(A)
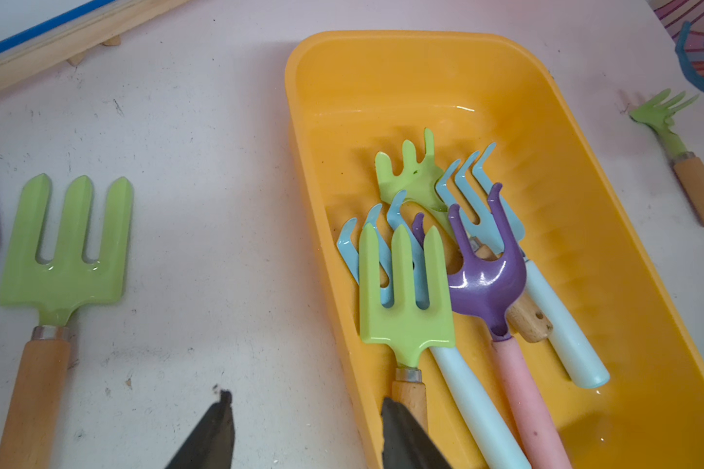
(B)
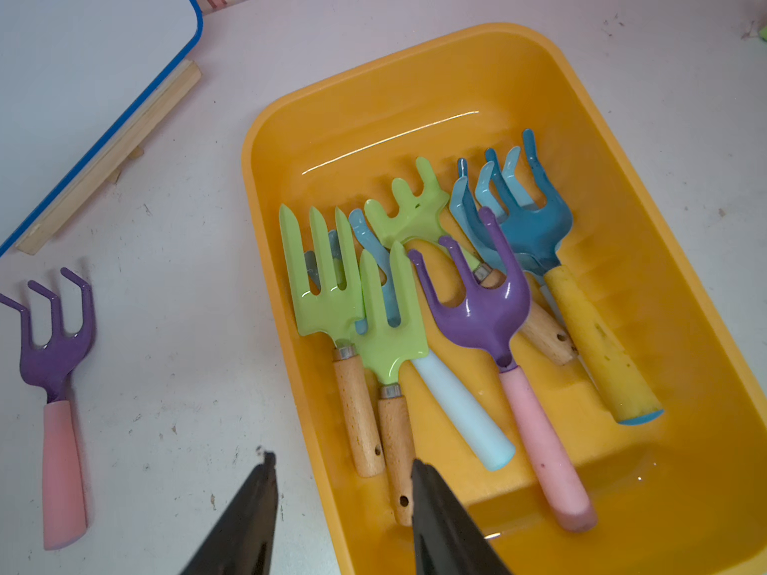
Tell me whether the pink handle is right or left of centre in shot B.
right
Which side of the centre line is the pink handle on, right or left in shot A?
right
